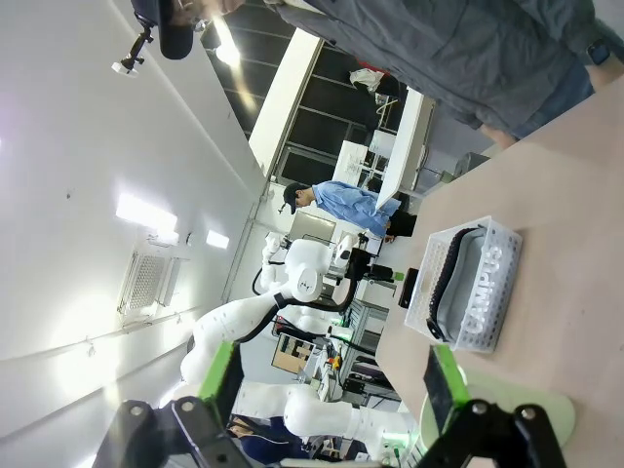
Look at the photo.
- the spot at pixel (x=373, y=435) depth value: 35.5 in.
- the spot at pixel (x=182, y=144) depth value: 104.4 in.
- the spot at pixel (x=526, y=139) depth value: 23.1 in.
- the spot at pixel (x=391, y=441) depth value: 34.9 in.
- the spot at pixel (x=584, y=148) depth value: 15.0 in.
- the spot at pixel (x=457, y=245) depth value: 22.4 in.
